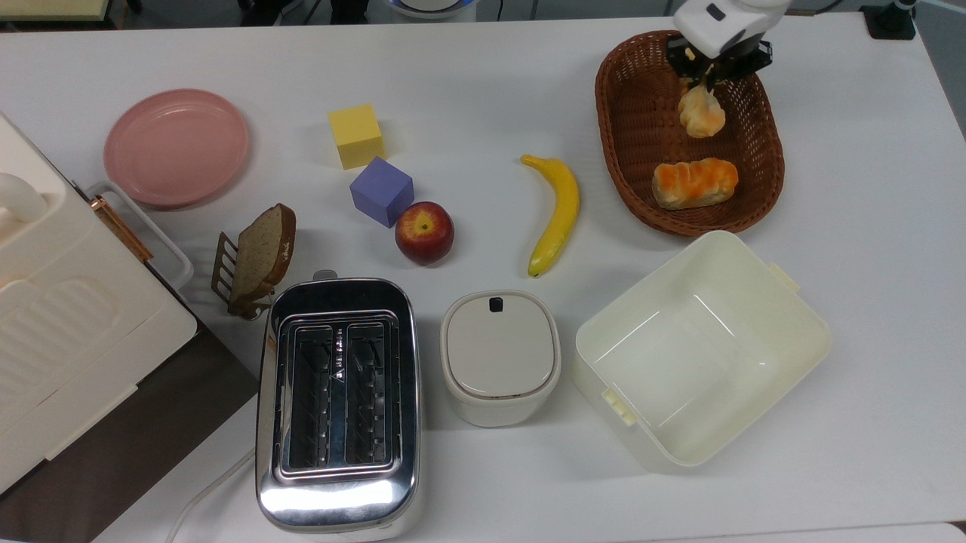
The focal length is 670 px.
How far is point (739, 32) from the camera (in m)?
0.71
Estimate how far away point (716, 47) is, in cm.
71.0
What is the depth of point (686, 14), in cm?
71.8
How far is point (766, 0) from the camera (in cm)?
68.7
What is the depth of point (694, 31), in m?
0.72
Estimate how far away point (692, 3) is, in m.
0.72
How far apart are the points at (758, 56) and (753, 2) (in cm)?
15.9
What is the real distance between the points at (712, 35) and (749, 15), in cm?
4.1
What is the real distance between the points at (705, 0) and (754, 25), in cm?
5.9
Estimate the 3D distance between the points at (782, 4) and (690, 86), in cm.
21.4
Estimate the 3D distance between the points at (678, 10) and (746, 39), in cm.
9.8
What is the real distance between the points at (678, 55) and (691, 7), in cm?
12.8
